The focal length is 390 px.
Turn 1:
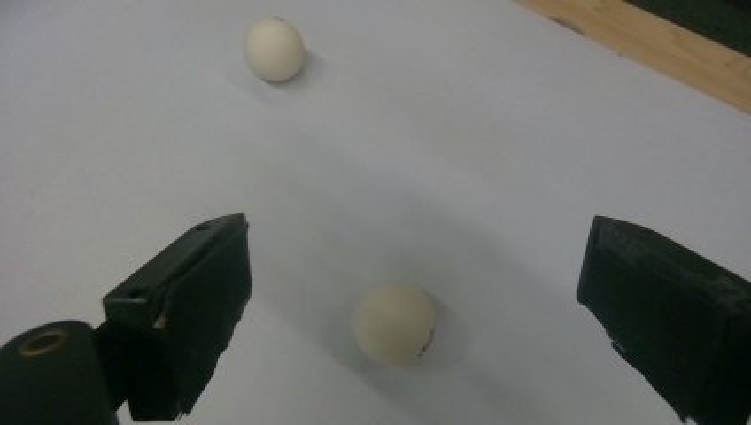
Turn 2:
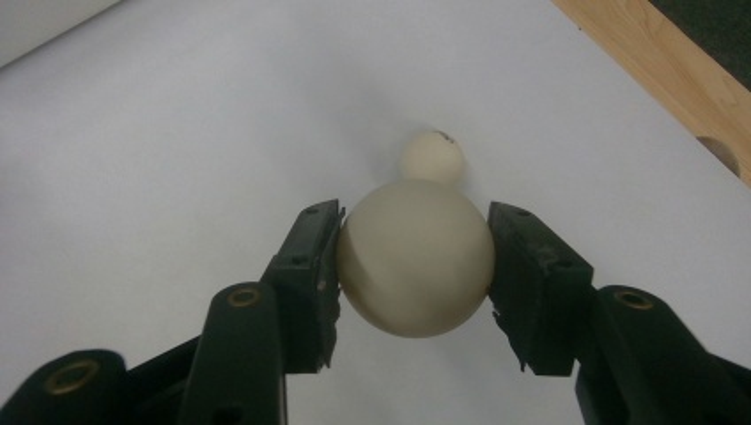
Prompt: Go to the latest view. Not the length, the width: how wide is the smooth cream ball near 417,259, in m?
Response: I'd estimate 0.037 m.

